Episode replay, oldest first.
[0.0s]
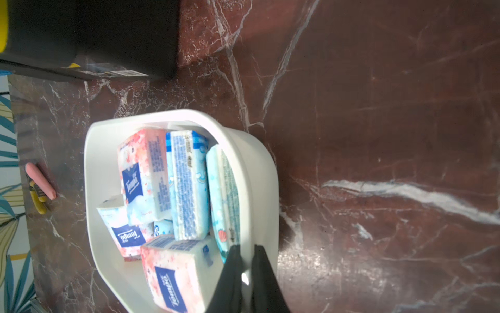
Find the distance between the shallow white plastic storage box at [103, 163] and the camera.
22.3 cm

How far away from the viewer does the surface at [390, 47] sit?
12.6 cm

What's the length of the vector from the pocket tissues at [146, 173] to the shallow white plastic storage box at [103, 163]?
12.6 cm

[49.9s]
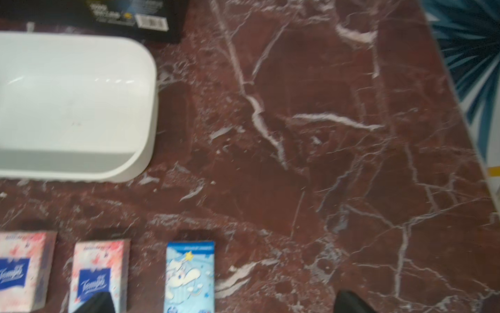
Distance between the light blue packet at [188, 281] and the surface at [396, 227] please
26.5 cm

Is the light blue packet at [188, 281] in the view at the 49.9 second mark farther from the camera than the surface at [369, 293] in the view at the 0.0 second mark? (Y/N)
Y

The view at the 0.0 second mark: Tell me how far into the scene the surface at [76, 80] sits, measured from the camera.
32.3 cm

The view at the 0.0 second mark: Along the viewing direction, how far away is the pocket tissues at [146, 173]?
14.5 cm

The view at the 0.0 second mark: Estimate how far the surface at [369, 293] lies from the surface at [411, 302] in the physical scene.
2.7 cm

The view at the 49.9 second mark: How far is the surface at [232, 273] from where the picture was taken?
27.3 cm

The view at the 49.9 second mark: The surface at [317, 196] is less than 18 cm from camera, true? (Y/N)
N

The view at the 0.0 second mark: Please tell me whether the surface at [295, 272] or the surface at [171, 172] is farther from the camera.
The surface at [295, 272]

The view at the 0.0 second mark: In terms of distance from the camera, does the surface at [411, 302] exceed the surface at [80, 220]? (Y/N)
N

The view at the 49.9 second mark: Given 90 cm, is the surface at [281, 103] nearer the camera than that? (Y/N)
Y

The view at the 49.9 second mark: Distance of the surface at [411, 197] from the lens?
33.7 cm

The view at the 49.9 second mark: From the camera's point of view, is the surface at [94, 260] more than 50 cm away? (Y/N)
N

